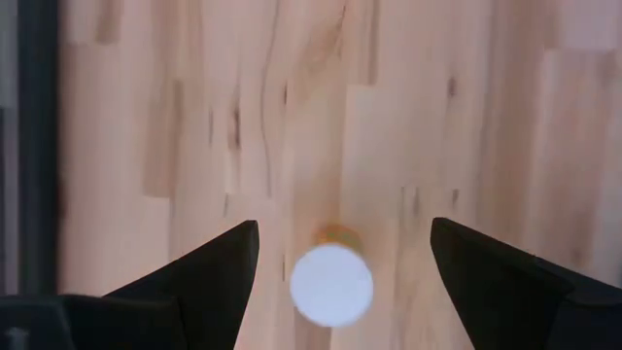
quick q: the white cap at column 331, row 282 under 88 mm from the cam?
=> No
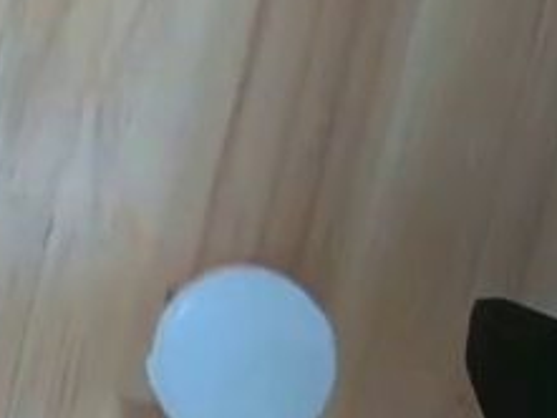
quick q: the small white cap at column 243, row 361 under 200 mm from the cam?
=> Yes
